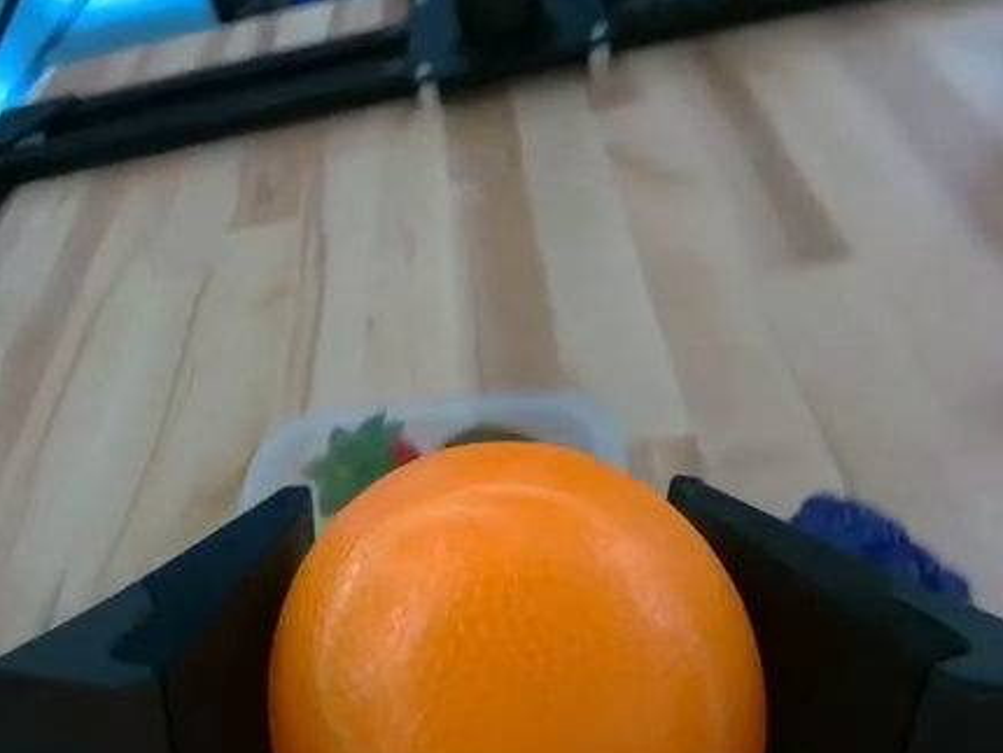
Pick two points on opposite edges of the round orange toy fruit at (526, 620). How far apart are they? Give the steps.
Real size ≈ 4.8 cm
Edges: (281, 620), (747, 620)
Size in pixels = 747 - 281 = 466 px
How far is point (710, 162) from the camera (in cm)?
39.2
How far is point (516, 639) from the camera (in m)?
0.068
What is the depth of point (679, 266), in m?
0.348
